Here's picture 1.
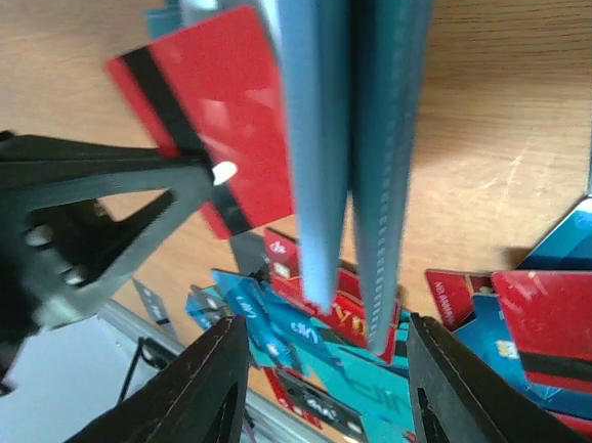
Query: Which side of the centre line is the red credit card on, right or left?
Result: left
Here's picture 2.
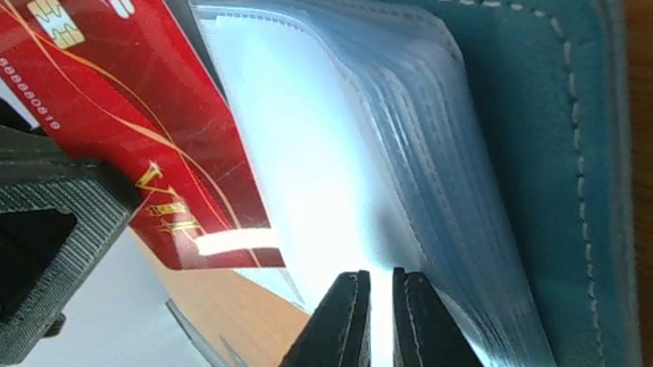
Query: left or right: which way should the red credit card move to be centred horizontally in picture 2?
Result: right
